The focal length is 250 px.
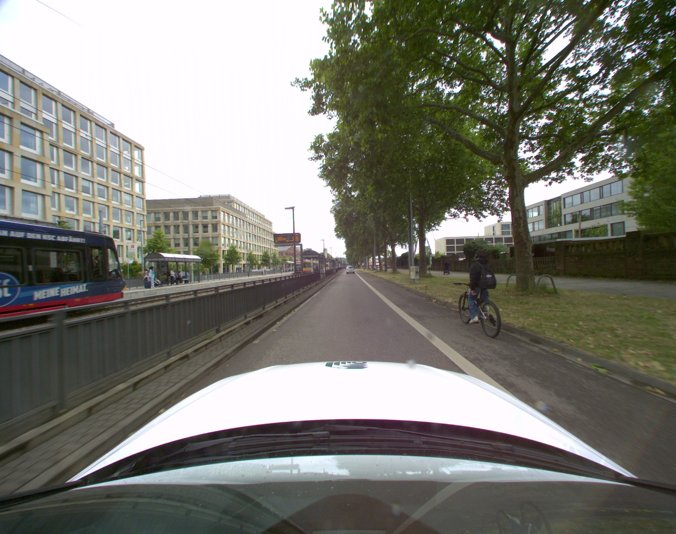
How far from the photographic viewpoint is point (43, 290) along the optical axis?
8.73 m

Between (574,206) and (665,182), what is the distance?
1684 inches

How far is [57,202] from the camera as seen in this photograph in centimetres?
4091

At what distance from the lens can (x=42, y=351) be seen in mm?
2241

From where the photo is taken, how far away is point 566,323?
5489 millimetres

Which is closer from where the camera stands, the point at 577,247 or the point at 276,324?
the point at 276,324

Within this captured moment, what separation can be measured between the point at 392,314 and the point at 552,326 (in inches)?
150

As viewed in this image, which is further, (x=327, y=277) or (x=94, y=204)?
(x=94, y=204)

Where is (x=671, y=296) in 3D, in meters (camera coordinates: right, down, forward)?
(10.36, 0.97, 7.97)

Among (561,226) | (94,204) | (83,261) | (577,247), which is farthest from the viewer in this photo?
(561,226)

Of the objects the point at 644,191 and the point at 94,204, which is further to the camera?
the point at 94,204

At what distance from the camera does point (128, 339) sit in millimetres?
3118

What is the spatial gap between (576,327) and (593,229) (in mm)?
65422

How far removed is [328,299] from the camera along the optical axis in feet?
39.9

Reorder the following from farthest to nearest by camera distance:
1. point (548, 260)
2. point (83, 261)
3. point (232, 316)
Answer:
point (548, 260)
point (83, 261)
point (232, 316)

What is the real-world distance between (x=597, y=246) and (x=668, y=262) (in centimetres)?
375

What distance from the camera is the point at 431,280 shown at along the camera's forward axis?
18.8 m

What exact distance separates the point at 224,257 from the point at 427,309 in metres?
63.5

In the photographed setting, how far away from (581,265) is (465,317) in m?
16.4

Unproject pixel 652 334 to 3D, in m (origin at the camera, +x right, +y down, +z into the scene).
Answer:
(5.51, 1.20, 4.49)

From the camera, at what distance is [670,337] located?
4345mm

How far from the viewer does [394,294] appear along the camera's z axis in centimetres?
1285

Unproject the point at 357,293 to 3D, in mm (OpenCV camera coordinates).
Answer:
(828, 1517, 13760)
